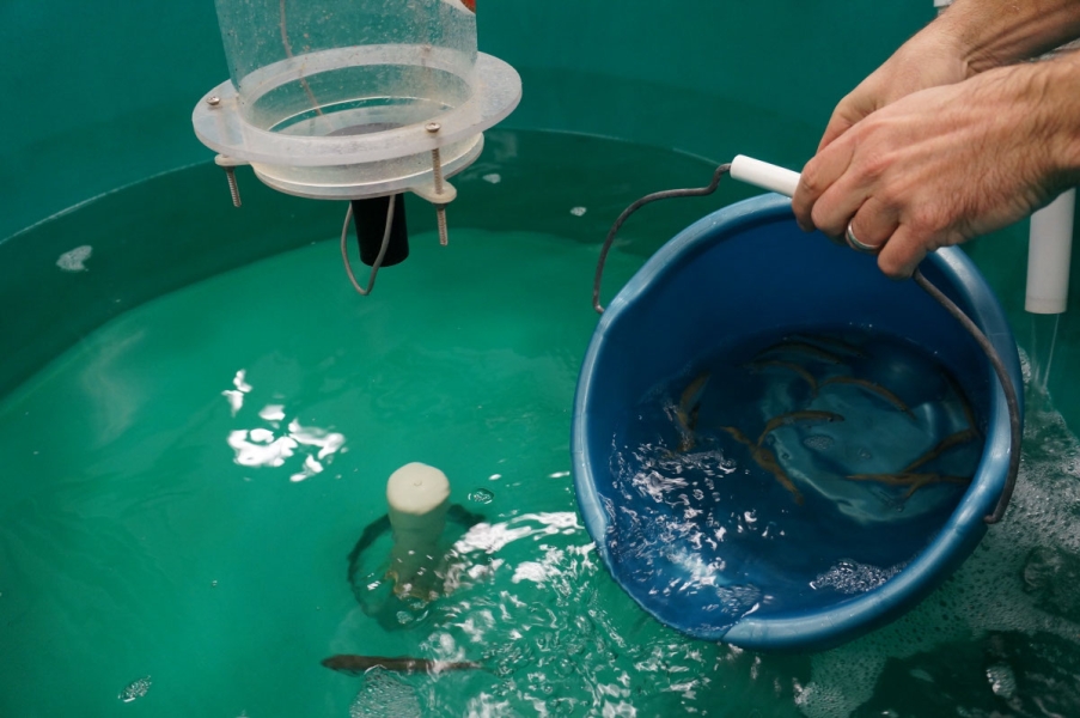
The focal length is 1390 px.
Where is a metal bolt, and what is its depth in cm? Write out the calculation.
Location: (439, 190)
Endpoints: (432, 122), (444, 245)
Apparent size = √((444 - 432)² + (245 - 122)²) = 124 px
Physical size ≈ 7.7 cm
Depth = focal length · physical size / apparent size = 1390 · 7.7 / 124 = 86.3 cm
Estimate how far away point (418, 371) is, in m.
1.219
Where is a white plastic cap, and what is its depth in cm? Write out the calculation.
Location: (415, 494)
Endpoints: (390, 522), (438, 469)
Apparent size = √((438 - 390)² + (522 - 469)²) = 72 px
Physical size ≈ 5.1 cm
Depth = focal length · physical size / apparent size = 1390 · 5.1 / 72 = 98.5 cm
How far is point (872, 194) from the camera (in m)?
0.793
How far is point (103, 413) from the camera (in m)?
1.188
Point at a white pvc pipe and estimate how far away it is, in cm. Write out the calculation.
Location: (416, 528)
Endpoints: (414, 596), (418, 462)
Apparent size = √((418 - 414)² + (596 - 462)²) = 134 px
Physical size ≈ 9.8 cm
Depth = focal length · physical size / apparent size = 1390 · 9.8 / 134 = 101.7 cm
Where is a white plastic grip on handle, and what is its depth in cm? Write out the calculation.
Location: (764, 175)
Endpoints: (731, 164), (798, 186)
Apparent size = √((798 - 731)² + (186 - 164)²) = 71 px
Physical size ≈ 4.3 cm
Depth = focal length · physical size / apparent size = 1390 · 4.3 / 71 = 84.2 cm
